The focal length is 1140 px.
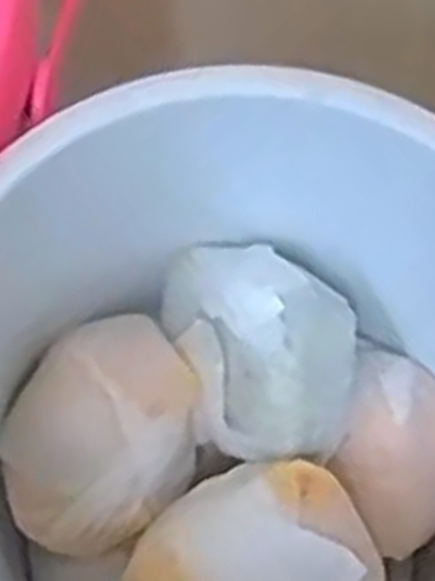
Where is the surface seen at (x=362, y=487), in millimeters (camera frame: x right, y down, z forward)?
(56, 75, 458)

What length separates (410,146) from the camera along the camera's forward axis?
360mm

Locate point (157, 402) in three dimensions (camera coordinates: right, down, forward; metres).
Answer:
(-0.022, 0.041, 0.428)

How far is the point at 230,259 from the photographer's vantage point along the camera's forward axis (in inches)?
17.60

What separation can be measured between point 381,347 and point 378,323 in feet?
0.035

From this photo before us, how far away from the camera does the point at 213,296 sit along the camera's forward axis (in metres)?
0.431

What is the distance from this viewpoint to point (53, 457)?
0.432 meters

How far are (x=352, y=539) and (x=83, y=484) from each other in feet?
0.330

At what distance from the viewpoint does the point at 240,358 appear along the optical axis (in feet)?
1.411

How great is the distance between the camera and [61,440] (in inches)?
16.96

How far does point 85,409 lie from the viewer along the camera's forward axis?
428 mm

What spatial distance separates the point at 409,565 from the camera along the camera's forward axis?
1.679ft

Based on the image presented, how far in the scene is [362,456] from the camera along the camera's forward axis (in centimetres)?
45.4

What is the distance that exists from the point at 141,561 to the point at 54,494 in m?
0.044

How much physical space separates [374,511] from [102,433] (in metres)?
0.114

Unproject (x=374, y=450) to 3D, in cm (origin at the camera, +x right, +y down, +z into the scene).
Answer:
(6.0, 6.1, 45.2)
